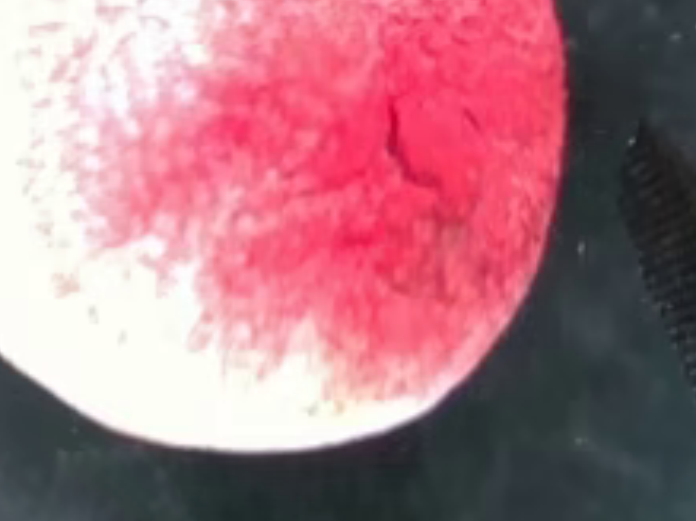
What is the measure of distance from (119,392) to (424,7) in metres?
0.039

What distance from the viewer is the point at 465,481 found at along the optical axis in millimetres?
176

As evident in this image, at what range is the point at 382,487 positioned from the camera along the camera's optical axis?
0.174 metres

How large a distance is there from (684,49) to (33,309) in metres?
0.104

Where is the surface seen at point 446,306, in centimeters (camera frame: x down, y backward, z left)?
(0.4, -8.8, -0.8)

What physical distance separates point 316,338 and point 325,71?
0.85 inches

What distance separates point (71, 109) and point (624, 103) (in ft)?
0.323

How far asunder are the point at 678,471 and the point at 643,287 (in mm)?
36

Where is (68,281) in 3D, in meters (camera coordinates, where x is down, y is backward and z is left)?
(0.002, -0.078, 0.022)

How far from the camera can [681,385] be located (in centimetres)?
17.5

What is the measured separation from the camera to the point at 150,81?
0.233 ft

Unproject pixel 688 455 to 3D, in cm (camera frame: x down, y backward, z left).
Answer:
(3.2, -18.2, -5.4)

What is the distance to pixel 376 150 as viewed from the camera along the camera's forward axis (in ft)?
0.254

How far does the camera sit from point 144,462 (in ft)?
0.535

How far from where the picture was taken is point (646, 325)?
169 mm

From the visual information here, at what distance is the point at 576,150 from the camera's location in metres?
0.154

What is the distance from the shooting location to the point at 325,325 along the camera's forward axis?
3.24 inches
